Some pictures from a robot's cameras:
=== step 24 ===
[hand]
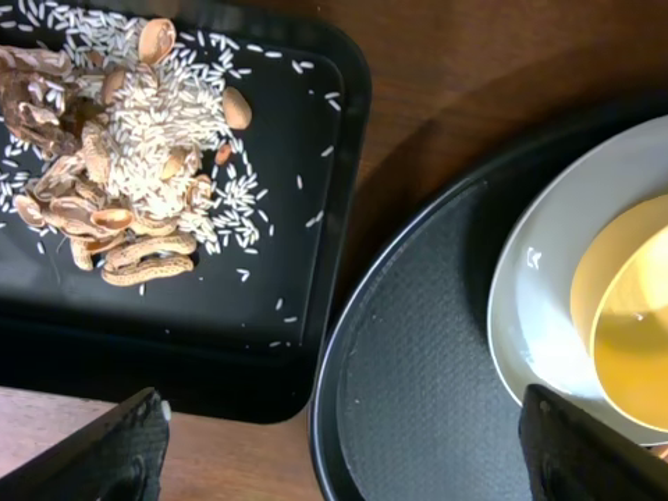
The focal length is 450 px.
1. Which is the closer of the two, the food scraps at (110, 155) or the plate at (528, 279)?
Going with the food scraps.
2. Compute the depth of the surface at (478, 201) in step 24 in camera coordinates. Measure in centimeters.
It's about 22.8 cm away.
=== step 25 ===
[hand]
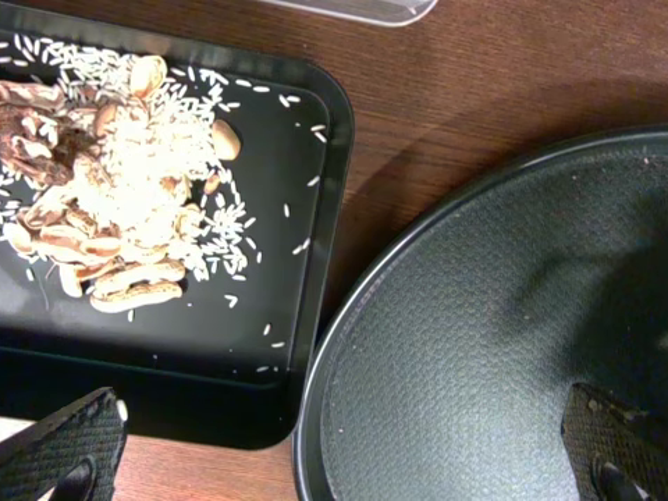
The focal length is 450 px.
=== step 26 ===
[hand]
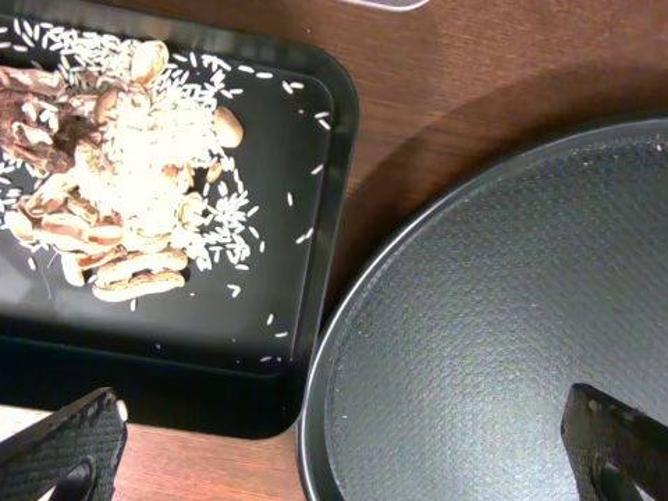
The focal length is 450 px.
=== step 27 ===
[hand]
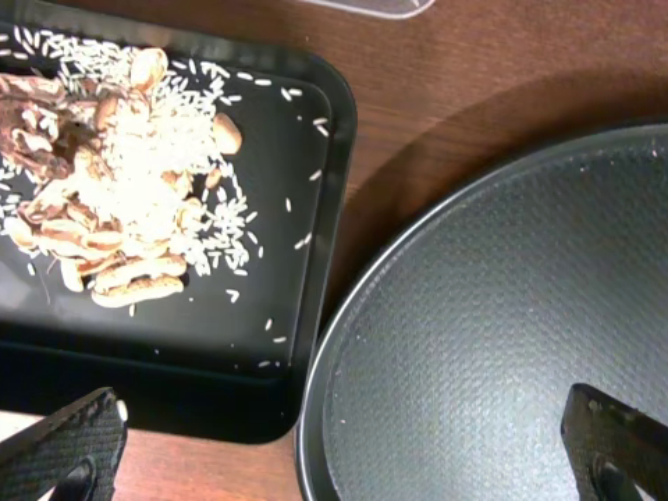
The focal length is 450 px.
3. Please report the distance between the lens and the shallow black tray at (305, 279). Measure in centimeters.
I'd say 24.4 cm.
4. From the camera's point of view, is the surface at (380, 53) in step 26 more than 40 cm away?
no
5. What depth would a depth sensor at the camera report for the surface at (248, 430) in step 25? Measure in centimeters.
Depth: 23.9 cm.
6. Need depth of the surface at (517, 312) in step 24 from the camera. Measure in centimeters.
That's 24.7 cm.
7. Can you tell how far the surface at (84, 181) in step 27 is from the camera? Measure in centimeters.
Looks like 20.7 cm.
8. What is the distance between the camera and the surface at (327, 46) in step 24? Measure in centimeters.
Roughly 19.8 cm.
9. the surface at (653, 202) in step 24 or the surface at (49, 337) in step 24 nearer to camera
Closer: the surface at (653, 202) in step 24
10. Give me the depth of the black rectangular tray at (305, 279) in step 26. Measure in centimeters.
Estimated at 24.4 cm.
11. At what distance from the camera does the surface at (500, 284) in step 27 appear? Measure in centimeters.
It's roughly 24.6 cm from the lens.
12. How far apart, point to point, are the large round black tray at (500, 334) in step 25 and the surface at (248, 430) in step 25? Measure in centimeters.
Looks like 14.9 cm.
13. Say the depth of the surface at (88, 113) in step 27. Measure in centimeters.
Approximately 21.1 cm.
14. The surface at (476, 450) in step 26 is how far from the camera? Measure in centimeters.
Looks like 28.2 cm.
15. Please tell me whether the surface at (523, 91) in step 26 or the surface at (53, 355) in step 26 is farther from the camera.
The surface at (53, 355) in step 26 sits farther back.
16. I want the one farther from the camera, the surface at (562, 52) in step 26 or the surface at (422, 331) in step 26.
That's the surface at (422, 331) in step 26.
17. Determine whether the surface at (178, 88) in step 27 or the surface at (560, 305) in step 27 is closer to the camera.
the surface at (178, 88) in step 27
